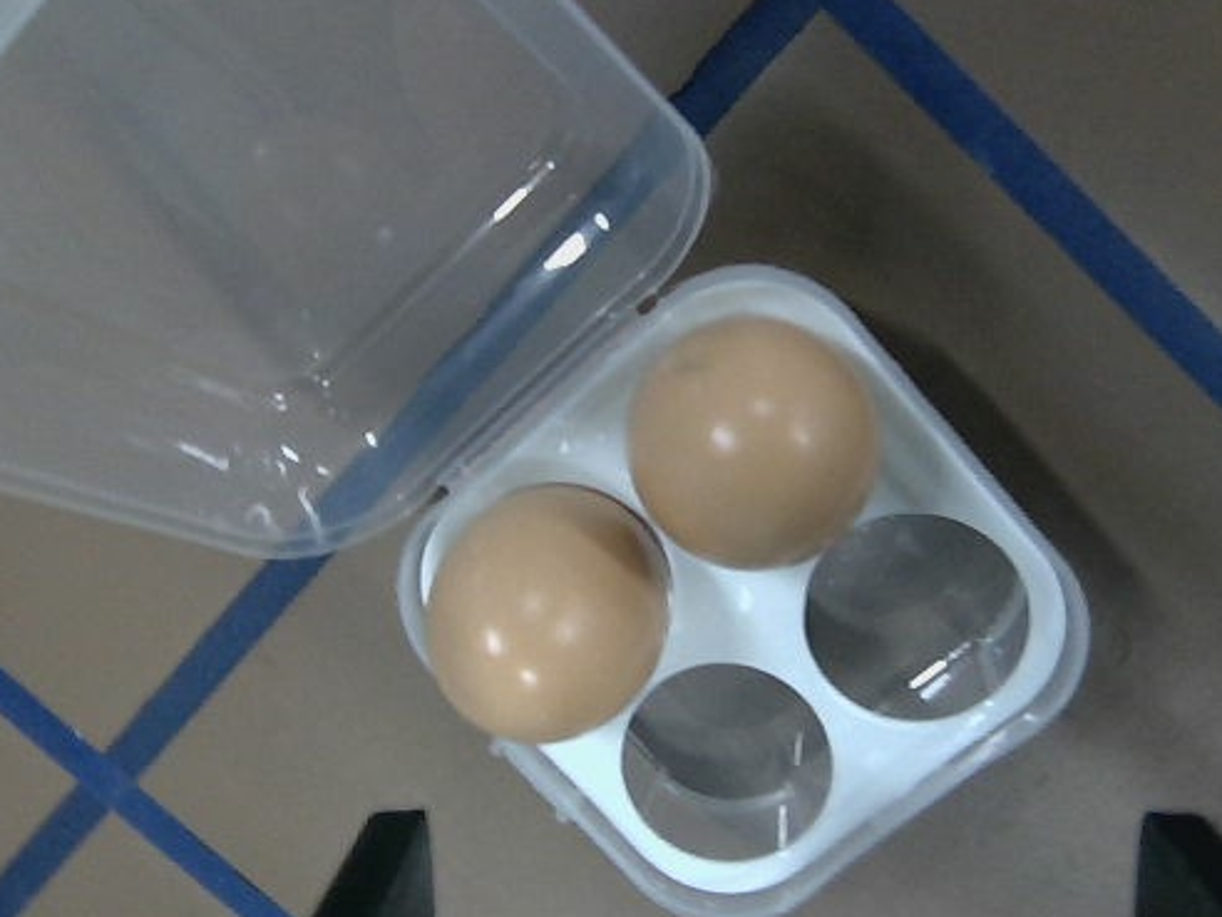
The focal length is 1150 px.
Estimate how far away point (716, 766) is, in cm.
25.3
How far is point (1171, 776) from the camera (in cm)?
24.7
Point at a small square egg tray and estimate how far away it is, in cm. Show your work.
Pixel: (736, 617)
Opposite edges: (554, 390), (914, 814)
Span in the image = √((914 - 554)² + (814 - 390)²) = 556 px
Real span ≈ 10.4 cm
Distance = focal length × real span / span in the image = 1150 × 10.4 / 556 = 21.5 cm
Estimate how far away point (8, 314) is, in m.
0.243
